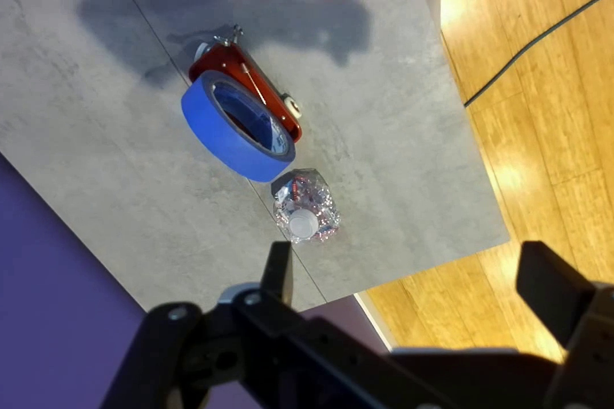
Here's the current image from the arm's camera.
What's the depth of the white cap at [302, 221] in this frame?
39.2 cm
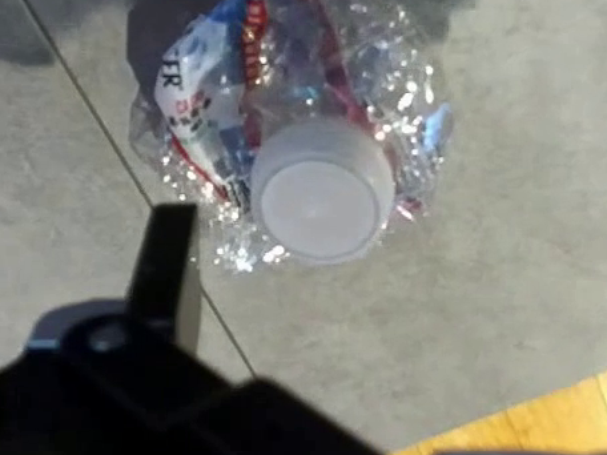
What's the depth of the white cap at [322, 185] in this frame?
19.0 cm
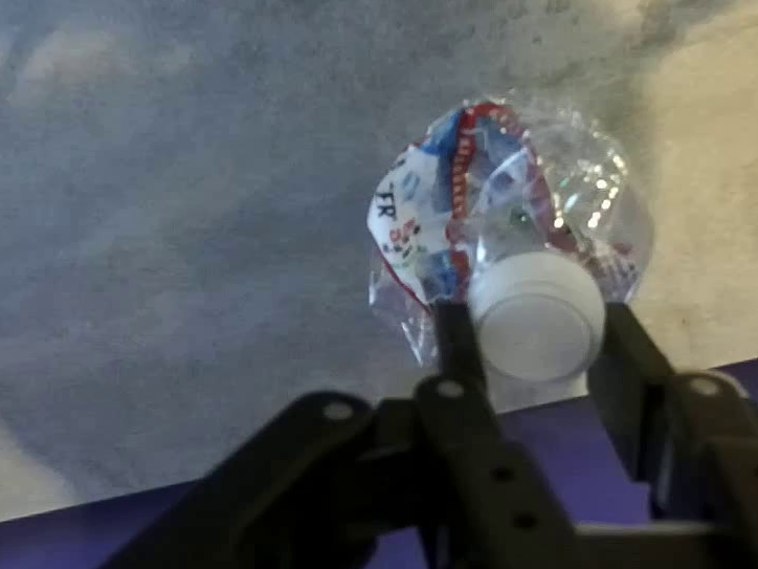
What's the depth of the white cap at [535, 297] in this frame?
15.2 cm
